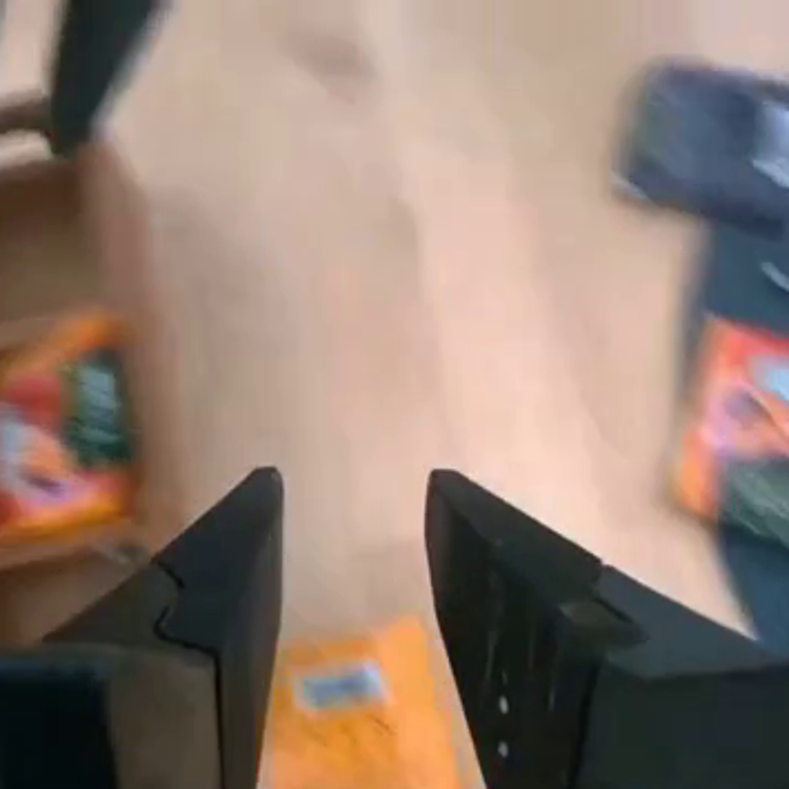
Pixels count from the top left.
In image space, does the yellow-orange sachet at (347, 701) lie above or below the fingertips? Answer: below
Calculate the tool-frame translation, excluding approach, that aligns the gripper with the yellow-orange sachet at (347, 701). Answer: right: 1.0cm and down: 13.0cm
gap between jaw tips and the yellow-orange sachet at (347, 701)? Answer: 16.6cm
